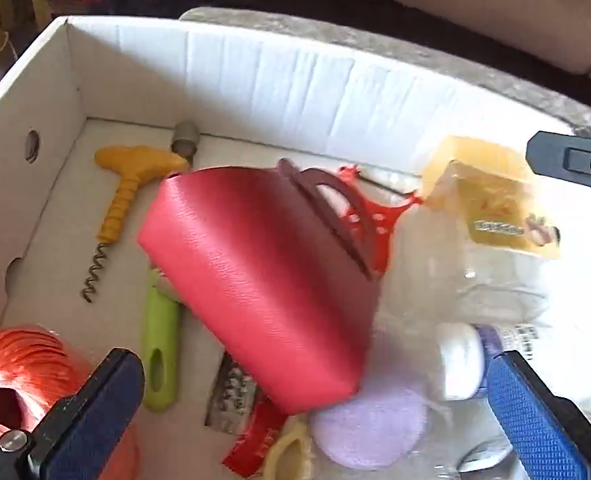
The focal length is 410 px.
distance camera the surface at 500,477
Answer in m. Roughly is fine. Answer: Roughly 0.21 m.
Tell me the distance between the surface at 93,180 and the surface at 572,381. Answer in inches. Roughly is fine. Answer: 15 in
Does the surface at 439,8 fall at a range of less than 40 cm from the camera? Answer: No.
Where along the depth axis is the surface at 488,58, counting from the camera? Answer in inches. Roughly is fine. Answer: Roughly 36 in from the viewpoint.
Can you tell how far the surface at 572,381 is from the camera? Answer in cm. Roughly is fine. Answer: Its depth is about 22 cm.
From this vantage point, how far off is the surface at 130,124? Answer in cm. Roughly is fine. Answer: Somewhere near 31 cm.
